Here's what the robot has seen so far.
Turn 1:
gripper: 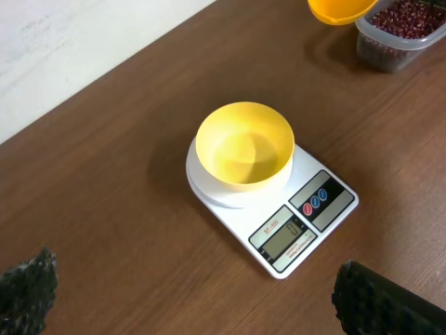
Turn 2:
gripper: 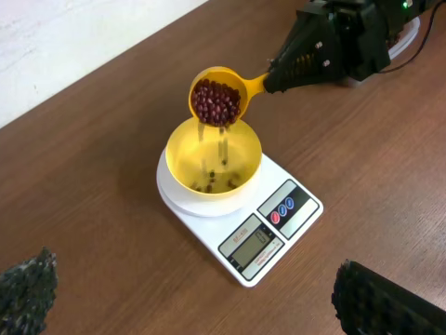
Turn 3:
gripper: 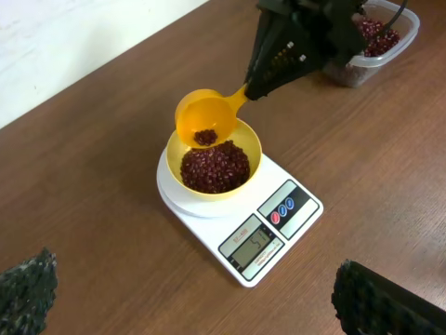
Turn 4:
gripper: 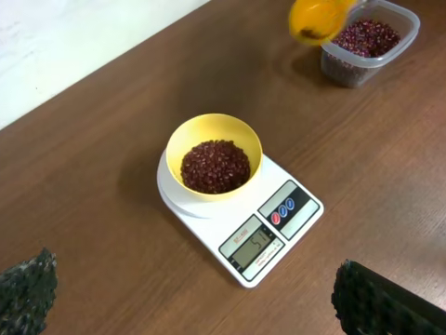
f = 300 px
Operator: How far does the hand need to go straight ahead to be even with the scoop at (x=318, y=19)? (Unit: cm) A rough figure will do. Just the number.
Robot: 35
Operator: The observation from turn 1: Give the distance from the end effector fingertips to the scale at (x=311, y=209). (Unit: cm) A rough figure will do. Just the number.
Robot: 32
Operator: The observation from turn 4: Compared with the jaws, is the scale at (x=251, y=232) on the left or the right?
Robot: right
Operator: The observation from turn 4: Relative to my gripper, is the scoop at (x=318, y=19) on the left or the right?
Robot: right
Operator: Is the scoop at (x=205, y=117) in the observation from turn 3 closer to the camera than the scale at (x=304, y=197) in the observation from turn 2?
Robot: yes
